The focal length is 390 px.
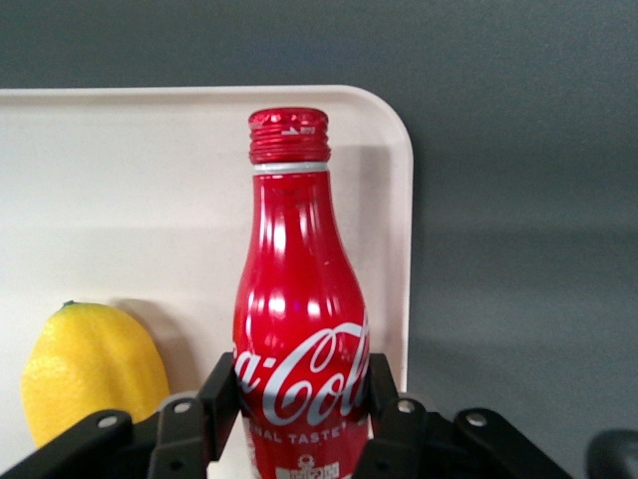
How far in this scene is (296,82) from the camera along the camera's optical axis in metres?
0.188

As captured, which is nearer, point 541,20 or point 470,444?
point 470,444

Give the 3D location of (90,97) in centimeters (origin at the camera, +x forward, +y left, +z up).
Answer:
(19.3, 11.8, 7.2)

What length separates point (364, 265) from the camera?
0.632 ft

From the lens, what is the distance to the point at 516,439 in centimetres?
9.0

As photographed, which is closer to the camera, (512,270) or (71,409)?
(71,409)

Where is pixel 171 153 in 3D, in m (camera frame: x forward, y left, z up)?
(0.193, 0.077, 0.044)

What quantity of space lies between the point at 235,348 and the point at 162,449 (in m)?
0.052

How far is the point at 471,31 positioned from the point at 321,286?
0.484 ft

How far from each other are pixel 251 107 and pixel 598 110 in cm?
16.8

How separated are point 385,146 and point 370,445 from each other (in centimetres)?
13.7

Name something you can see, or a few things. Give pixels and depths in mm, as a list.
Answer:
- coke bottle [299,330]: 121 mm

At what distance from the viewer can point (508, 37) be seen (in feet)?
0.596

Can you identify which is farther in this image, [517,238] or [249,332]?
[517,238]

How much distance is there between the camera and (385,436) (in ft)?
0.296

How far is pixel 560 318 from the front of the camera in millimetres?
193

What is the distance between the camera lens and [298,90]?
0.185 metres

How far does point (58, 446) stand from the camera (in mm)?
91
